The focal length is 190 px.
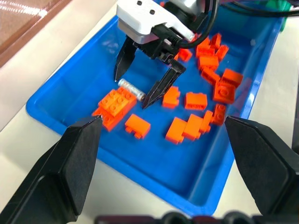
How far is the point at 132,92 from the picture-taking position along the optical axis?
26.1 cm

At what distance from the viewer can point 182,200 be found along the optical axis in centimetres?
16.4

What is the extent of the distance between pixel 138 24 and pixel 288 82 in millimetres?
275

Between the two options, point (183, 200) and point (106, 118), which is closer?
point (183, 200)

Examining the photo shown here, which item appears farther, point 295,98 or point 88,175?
point 295,98

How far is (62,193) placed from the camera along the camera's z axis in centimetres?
6.2

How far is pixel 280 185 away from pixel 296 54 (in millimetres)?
369

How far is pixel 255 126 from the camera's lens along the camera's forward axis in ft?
0.26

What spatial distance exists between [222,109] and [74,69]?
203 millimetres

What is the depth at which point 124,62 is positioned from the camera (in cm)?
27.2

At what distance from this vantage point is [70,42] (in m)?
0.32

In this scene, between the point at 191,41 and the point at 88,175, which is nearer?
the point at 88,175

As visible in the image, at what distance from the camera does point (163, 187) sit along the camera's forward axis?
169 millimetres

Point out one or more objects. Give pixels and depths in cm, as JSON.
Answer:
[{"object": "battery", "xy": [130, 88], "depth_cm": 26.3}]

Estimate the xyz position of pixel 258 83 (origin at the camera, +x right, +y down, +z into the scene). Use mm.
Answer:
(136, -36, 226)

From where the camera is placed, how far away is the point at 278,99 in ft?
0.93

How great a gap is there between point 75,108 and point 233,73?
240mm

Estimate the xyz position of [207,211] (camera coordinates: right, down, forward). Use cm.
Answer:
(5.1, 8.6, 15.8)
